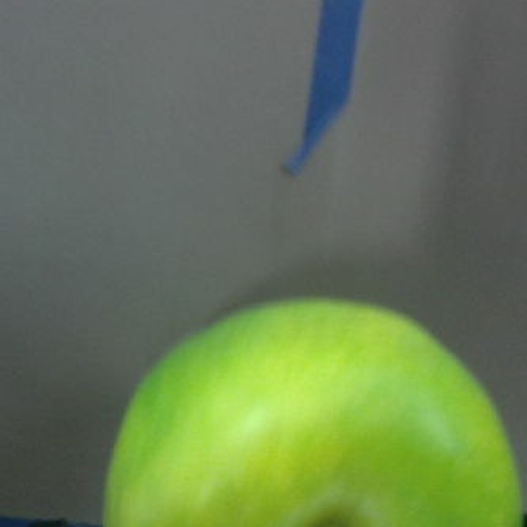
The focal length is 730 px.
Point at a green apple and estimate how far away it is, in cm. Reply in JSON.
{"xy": [314, 488], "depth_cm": 13.1}
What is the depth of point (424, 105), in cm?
17.9
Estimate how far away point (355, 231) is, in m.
0.18
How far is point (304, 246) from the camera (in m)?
0.18
